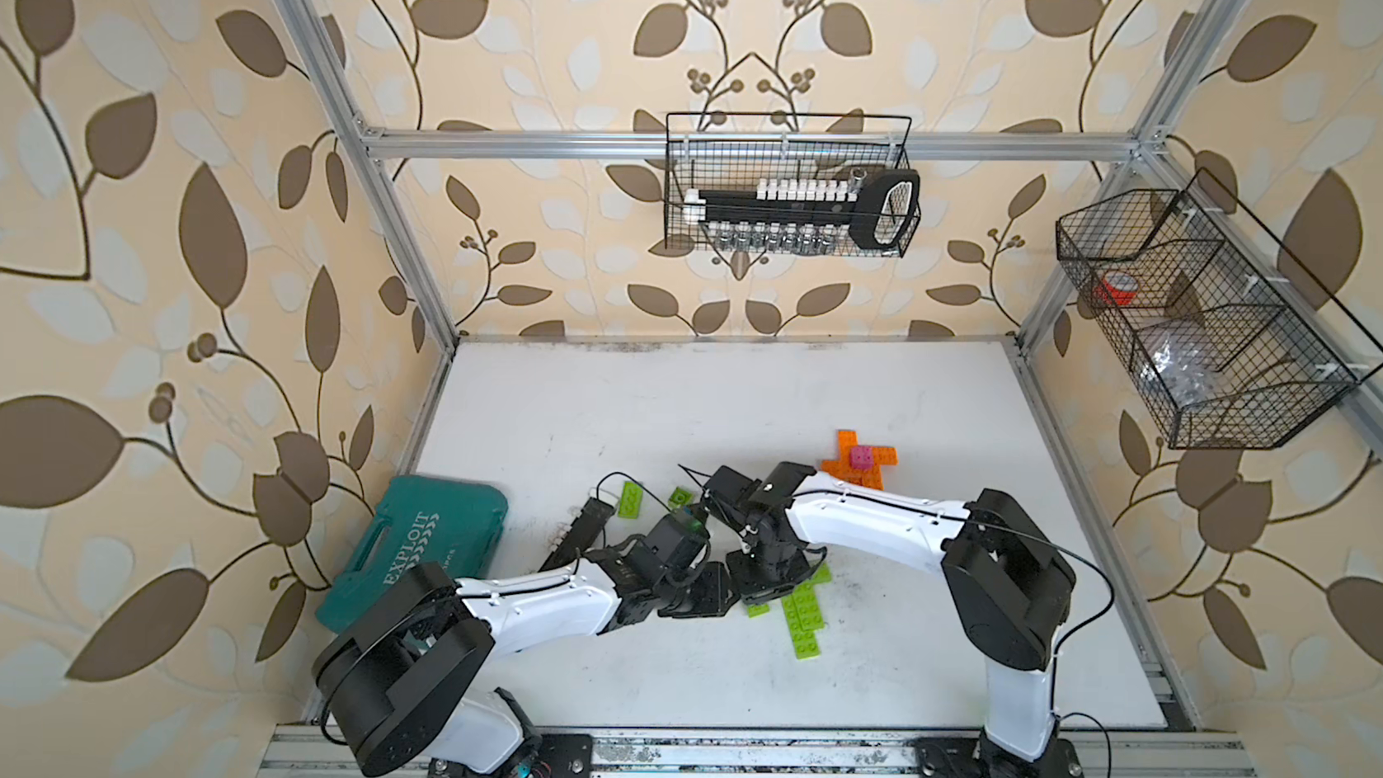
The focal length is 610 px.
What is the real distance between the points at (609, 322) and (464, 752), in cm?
82.9
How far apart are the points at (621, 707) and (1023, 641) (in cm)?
53.1
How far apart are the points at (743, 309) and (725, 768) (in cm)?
78.8
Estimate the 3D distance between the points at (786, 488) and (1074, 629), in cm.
28.2
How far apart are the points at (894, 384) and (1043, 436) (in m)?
0.27
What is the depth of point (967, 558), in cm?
48.5
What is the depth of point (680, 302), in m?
1.19
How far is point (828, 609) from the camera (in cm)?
88.6
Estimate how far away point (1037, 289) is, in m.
1.17
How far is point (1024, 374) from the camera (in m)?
1.20
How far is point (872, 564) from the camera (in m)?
0.93
